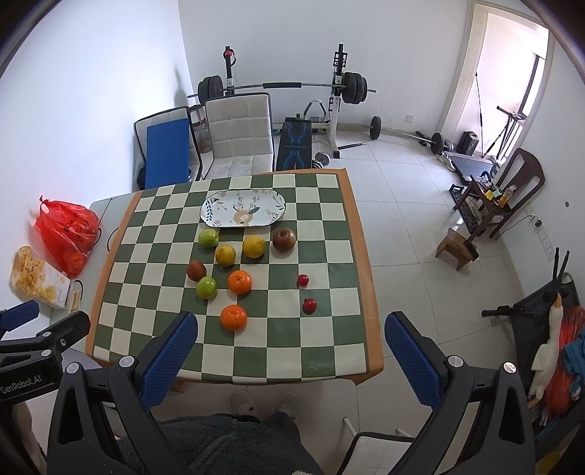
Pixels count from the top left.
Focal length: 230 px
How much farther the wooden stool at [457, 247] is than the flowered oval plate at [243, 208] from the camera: 55.1 cm.
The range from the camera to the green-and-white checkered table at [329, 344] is 49.0 cm.
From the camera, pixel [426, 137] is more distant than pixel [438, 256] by 86.2 cm.
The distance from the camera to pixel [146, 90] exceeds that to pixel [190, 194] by 29.4 cm.
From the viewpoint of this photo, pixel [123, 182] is 104.8 cm away.
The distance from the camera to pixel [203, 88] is 149.2 cm.
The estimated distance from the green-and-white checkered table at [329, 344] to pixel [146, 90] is 185.5 cm.
